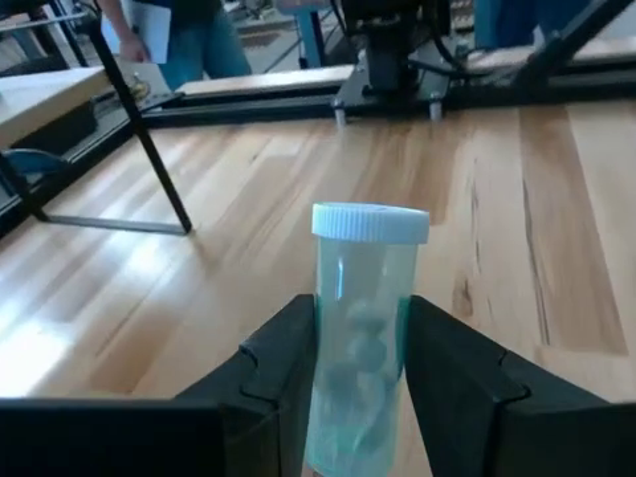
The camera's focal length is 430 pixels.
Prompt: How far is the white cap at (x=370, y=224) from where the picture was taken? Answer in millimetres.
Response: 88mm, roughly.

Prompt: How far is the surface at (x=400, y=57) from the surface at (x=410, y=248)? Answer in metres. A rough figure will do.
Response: My estimate is 0.42m.

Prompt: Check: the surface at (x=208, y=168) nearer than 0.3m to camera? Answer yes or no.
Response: No.

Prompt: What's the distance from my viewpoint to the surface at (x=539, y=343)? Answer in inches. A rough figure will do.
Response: Roughly 9in from the viewpoint.

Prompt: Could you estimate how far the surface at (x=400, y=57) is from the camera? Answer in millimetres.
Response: The surface at (x=400, y=57) sits about 462mm away.

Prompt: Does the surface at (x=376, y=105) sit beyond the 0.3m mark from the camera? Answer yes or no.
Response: Yes.

